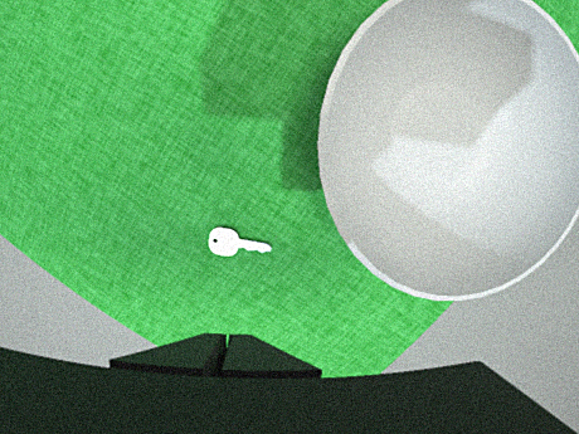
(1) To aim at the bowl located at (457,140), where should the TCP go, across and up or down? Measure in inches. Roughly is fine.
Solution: 5 right, 4 up
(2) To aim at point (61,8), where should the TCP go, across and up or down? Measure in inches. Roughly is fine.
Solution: 5 left, 7 up
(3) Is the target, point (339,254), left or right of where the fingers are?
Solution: right
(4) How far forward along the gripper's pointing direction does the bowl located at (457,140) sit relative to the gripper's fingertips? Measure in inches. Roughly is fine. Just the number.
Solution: 2
